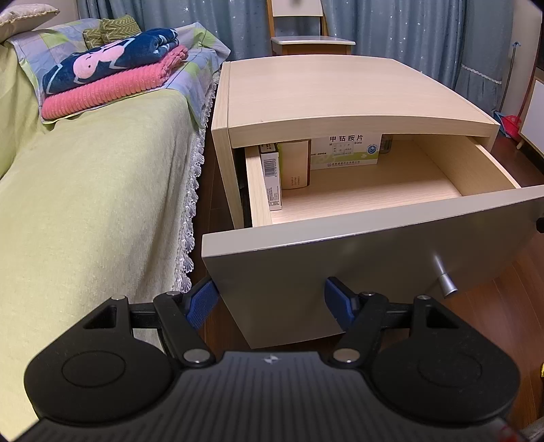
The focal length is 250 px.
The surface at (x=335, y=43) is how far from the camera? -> 101.8 centimetres
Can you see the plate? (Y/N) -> N
